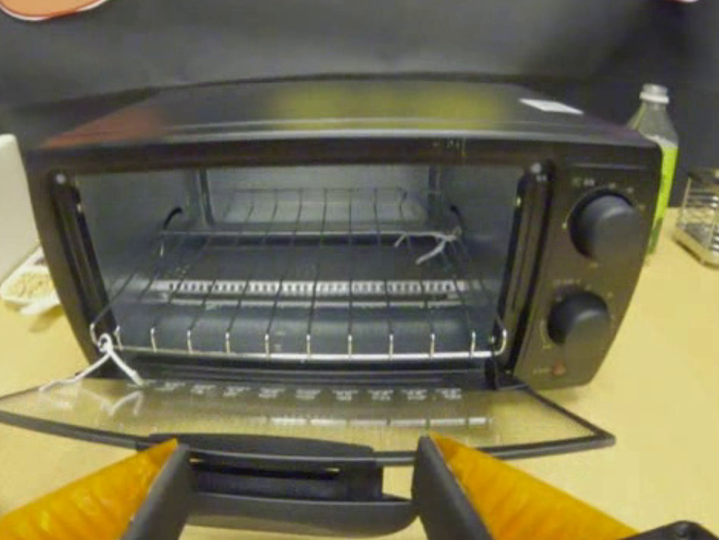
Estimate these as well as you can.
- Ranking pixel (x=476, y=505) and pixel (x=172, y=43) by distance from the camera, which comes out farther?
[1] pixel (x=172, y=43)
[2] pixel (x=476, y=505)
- [1] pixel (x=172, y=43)
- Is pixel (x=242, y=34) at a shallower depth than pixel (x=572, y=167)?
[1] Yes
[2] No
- [2] No
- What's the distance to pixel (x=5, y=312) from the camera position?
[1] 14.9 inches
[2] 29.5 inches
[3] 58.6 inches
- [1] 14.9 inches
